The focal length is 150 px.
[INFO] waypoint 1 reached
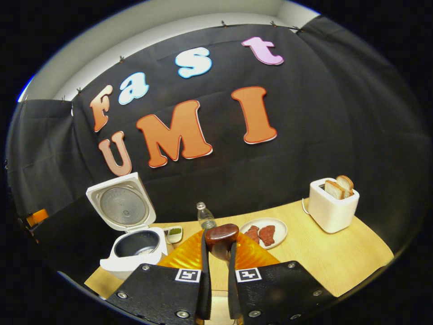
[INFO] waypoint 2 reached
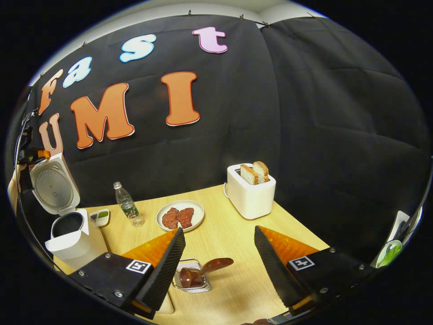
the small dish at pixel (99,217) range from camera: 498mm
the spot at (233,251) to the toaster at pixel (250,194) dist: 211mm
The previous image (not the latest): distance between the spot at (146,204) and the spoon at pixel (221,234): 478mm
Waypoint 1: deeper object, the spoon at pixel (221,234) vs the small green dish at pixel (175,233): the small green dish
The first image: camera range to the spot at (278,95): 576mm
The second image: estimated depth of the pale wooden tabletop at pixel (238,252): 346mm
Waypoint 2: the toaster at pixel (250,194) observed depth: 436mm
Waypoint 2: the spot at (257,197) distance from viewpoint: 439mm
